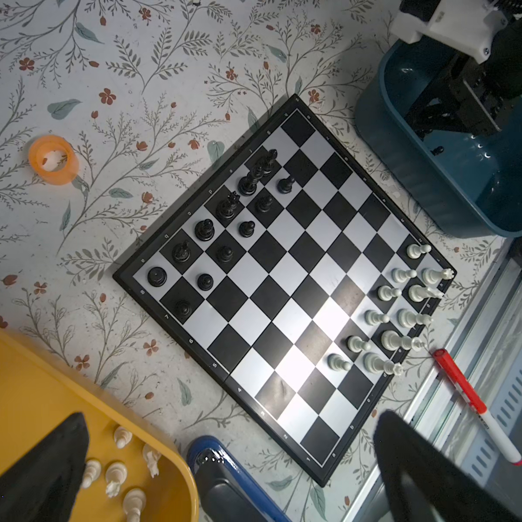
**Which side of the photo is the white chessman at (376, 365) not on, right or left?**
left

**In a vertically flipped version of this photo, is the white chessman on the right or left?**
right

